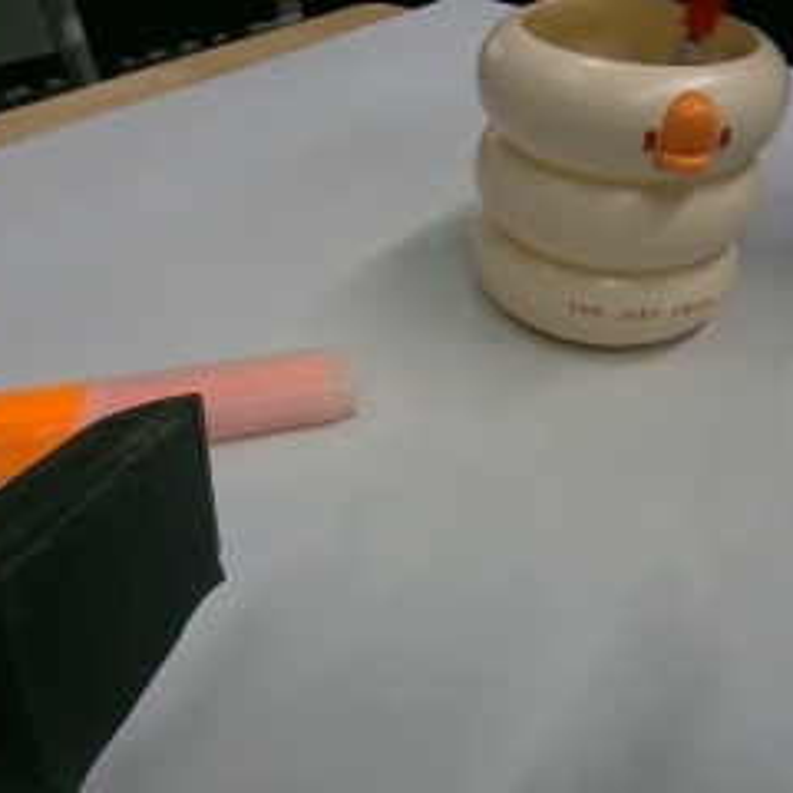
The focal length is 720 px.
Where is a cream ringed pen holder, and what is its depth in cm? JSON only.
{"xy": [619, 186], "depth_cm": 22.2}
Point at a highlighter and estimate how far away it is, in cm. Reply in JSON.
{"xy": [275, 391], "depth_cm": 22.4}
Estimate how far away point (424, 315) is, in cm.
27.7
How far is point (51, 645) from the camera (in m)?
0.06
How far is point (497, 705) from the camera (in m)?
0.17
